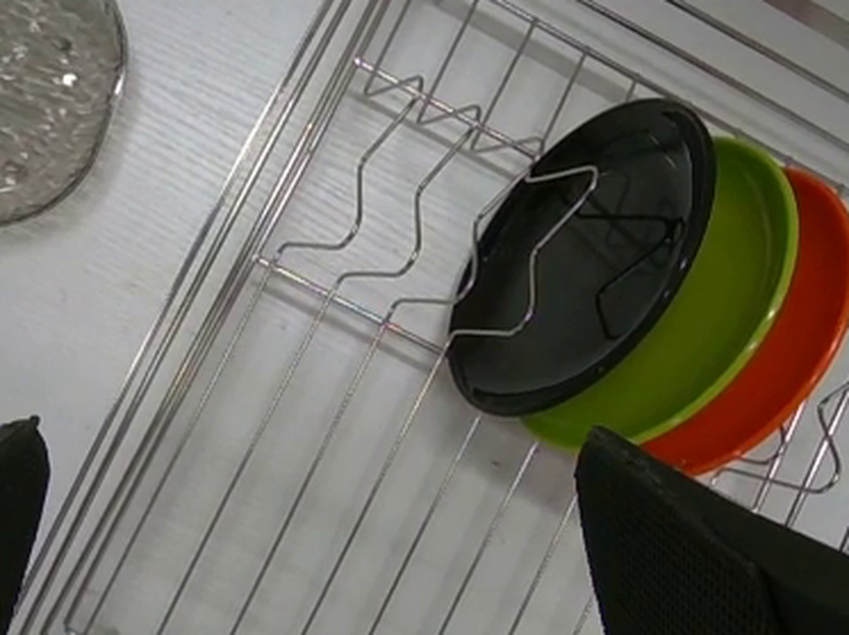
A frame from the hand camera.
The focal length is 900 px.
**Viewed in portrait after a clockwise quarter-turn, does the orange plate @ x=779, y=378 lie toward the bottom or top?**
Bottom

**To slide the orange plate @ x=779, y=378 toward the centre of the photo, which side of it should you push on, left or right?**
Right

